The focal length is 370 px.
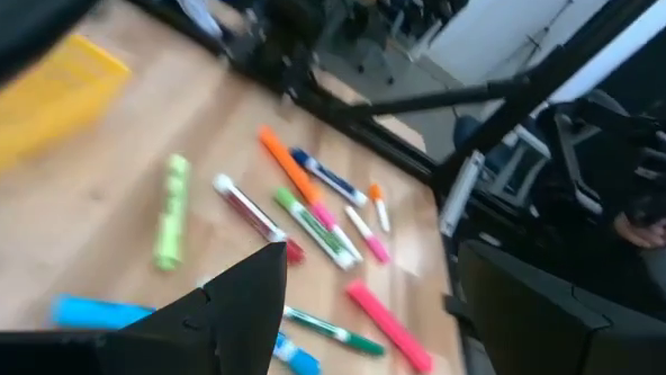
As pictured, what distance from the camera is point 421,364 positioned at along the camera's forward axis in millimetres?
369

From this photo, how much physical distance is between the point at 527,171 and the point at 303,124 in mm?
1655

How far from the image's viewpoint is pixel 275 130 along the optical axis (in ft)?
1.695

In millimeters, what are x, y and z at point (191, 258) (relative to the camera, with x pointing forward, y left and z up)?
(321, 124, -62)

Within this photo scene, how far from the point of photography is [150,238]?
31.3cm

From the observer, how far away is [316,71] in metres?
0.694

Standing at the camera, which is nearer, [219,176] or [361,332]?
[361,332]

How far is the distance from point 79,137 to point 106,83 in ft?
0.196

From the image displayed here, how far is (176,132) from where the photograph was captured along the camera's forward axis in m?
0.412

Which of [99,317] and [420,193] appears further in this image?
[420,193]

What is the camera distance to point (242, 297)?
70 mm

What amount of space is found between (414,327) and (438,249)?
165 millimetres

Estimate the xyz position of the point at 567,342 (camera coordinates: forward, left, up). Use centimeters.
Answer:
(6.2, -4.1, -2.7)

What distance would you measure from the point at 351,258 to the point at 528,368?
1.130 feet

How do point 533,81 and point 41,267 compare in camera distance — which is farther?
point 533,81

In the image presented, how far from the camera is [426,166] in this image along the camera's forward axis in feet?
2.209

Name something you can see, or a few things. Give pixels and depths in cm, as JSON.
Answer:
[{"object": "markers", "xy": [307, 210], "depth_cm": 44.5}]

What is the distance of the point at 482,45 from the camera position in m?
3.857
